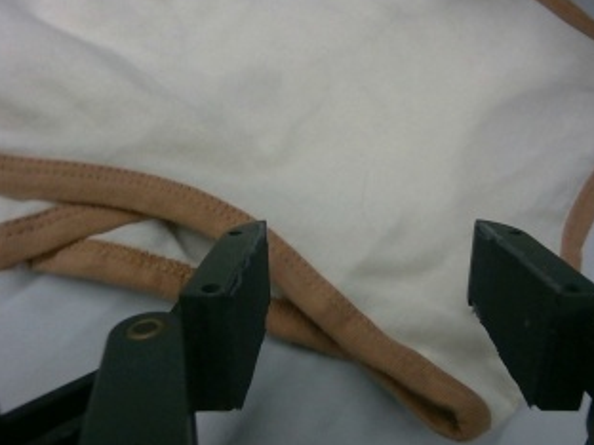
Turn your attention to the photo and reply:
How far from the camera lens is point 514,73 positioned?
18.1 cm

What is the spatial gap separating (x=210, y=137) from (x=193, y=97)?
2.0 centimetres

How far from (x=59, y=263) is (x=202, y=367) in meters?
0.08

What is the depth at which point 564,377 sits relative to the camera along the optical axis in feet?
0.21

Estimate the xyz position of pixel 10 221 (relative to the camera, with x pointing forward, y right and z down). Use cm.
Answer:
(12.3, -8.0, 0.0)

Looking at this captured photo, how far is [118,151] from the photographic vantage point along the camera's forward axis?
137 mm

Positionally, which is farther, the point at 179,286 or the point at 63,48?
the point at 63,48

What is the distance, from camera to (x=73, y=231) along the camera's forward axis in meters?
0.13

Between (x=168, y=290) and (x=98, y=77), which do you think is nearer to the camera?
(x=168, y=290)

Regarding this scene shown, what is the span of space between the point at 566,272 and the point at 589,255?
9.4 cm

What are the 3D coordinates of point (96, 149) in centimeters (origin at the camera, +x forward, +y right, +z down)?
(13.5, -6.2, -2.3)

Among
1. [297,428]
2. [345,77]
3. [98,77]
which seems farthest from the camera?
[345,77]

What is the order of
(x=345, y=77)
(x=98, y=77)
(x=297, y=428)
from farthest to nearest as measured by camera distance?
(x=345, y=77)
(x=98, y=77)
(x=297, y=428)

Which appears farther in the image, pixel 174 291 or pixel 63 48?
pixel 63 48

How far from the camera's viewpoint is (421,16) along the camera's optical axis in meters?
0.19

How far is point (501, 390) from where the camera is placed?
0.12 m

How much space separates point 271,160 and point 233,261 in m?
0.07

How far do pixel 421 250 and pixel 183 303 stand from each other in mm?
91

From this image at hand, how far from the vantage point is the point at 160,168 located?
13.8 centimetres

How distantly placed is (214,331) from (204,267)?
1.4 centimetres

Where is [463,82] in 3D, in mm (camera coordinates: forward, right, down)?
(173, 73, -61)

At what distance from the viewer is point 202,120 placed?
0.15 m

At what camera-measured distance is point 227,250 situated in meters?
0.08
